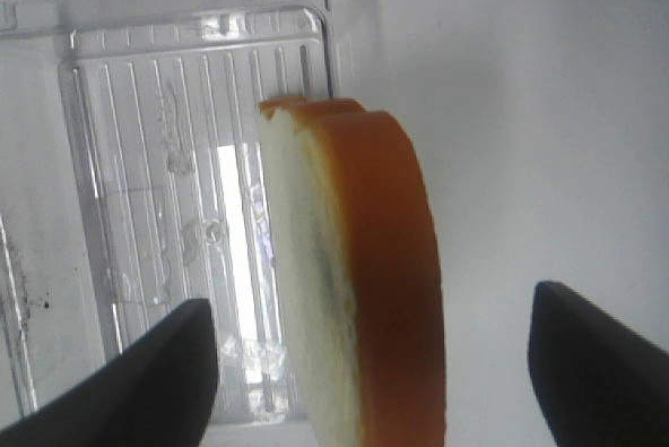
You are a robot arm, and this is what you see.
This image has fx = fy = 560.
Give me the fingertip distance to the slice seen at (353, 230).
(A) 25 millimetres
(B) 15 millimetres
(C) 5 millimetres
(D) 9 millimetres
(A)

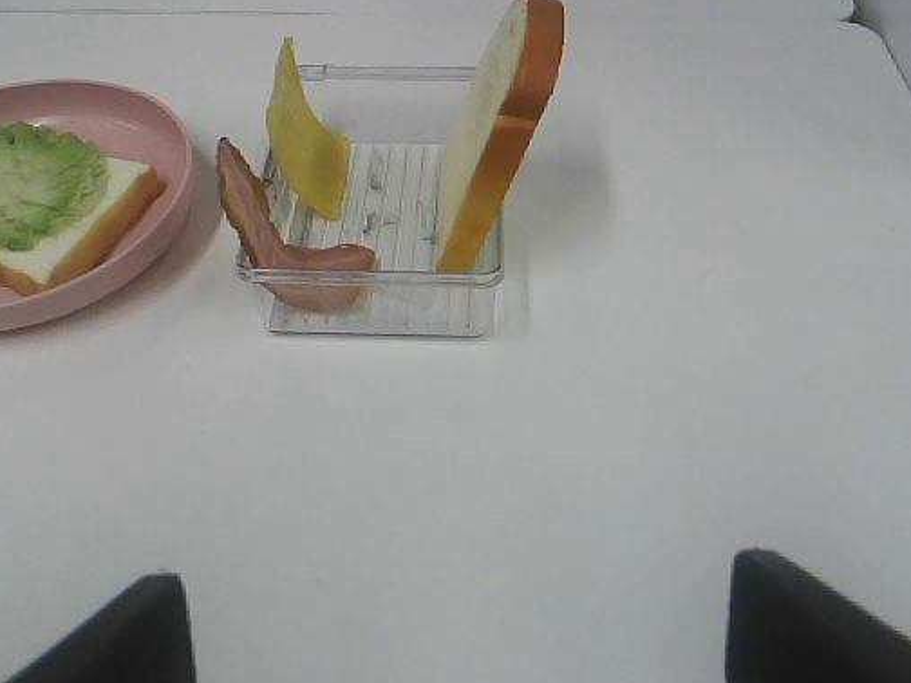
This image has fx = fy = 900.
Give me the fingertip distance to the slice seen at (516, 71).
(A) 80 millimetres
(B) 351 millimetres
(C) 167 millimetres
(B)

